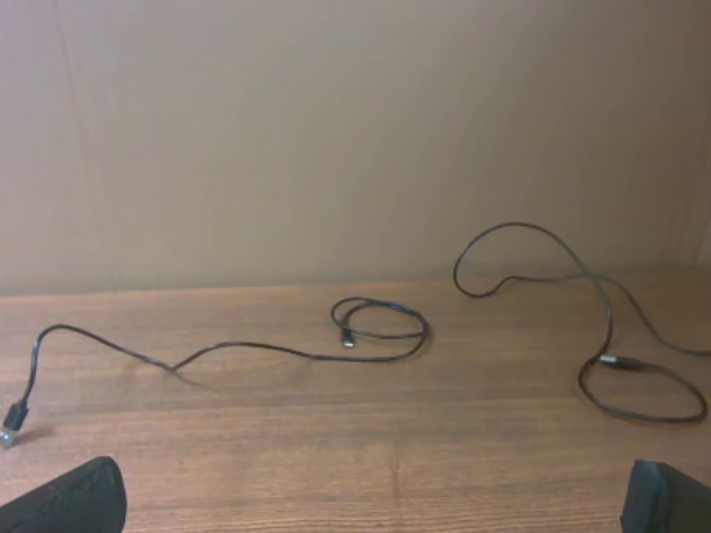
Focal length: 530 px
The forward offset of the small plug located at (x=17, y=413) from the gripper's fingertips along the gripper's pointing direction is 236 mm.
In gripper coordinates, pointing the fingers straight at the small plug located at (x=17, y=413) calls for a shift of 268 mm left and 167 mm down.
